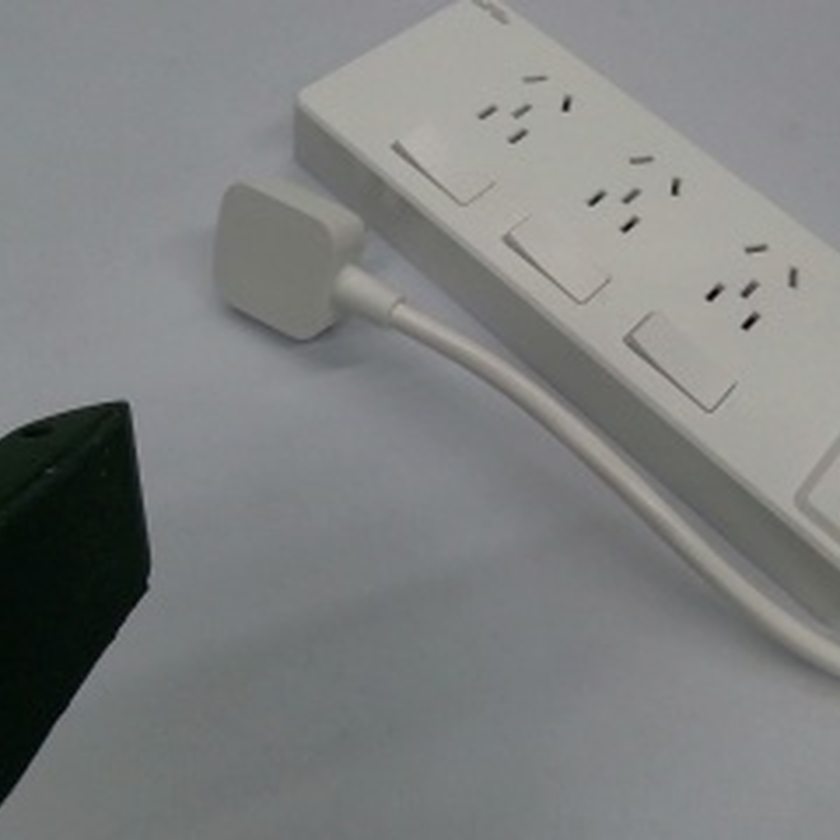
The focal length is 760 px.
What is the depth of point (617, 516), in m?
0.207
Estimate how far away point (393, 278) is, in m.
0.231
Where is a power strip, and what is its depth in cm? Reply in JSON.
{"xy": [701, 323], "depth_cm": 20.8}
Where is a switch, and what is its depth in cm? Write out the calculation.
Location: (540, 236)
Edge pixels: (524, 224), (600, 286)
Size in pixels = √((600 - 524)² + (286 - 224)²) = 98 px
True size ≈ 2.8 cm
Distance = focal length × true size / size in pixels = 760 × 2.8 / 98 = 21.7 cm
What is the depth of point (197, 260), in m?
0.225
